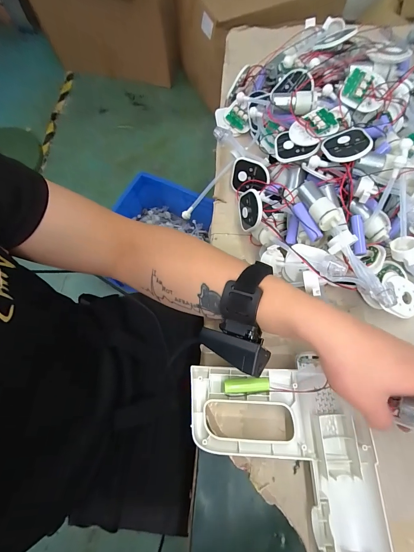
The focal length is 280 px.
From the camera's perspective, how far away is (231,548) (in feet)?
0.881

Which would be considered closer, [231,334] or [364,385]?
[364,385]

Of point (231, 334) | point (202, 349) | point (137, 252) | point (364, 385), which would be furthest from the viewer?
point (202, 349)

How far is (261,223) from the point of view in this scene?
353 mm

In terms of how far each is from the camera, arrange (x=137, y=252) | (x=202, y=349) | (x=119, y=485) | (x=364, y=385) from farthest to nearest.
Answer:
(x=119, y=485) > (x=202, y=349) > (x=137, y=252) > (x=364, y=385)

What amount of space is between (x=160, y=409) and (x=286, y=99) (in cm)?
48.2

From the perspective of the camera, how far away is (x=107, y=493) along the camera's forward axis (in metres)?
0.378

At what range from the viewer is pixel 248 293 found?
0.249 metres

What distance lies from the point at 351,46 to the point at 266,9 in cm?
130.0

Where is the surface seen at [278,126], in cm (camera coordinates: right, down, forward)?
(10.9, -22.2, 42.5)

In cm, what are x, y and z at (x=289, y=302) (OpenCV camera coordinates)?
(7.0, 2.3, 23.2)

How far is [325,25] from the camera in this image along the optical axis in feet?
1.438

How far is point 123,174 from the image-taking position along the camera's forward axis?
1.707 meters

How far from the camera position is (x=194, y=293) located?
28.2 cm

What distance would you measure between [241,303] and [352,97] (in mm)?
340

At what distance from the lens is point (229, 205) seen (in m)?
0.435

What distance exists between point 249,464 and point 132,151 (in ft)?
5.489

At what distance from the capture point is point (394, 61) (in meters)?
0.375

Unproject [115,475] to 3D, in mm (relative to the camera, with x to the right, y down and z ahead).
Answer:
(-127, 280, 387)

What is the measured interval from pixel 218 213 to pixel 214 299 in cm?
20.1

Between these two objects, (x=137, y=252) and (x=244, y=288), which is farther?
(x=137, y=252)

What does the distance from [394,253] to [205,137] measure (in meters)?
1.399

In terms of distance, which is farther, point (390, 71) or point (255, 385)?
point (390, 71)
